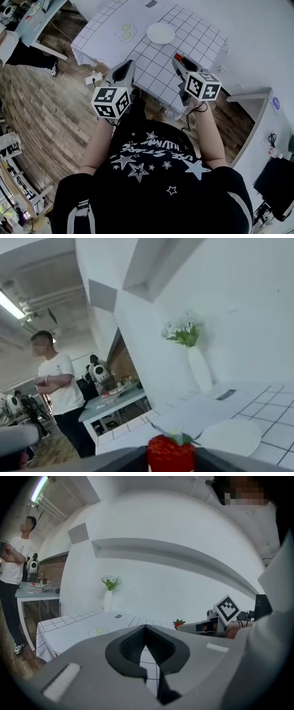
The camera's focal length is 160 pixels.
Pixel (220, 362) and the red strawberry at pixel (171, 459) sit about 66.3 centimeters from each other.
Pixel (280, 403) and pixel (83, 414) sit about 161.6 centimeters from each other.
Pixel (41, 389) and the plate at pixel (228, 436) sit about 178.7 centimeters from each other.
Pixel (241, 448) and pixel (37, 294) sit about 434.6 centimeters from each other.
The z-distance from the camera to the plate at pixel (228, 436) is 31.1 centimeters.
